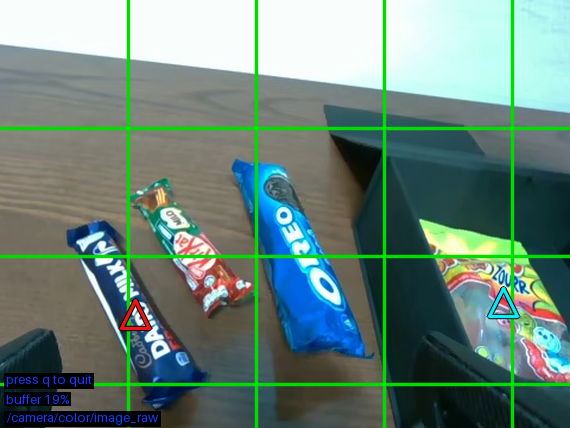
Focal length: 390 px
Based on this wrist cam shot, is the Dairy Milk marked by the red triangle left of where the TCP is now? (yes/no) yes
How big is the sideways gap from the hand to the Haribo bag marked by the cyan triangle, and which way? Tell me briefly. Best guess: 20.2 cm right.
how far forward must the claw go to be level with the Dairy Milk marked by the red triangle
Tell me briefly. Still 11.1 cm.
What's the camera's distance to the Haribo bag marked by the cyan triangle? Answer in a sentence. The Haribo bag marked by the cyan triangle sits about 28.4 cm away.
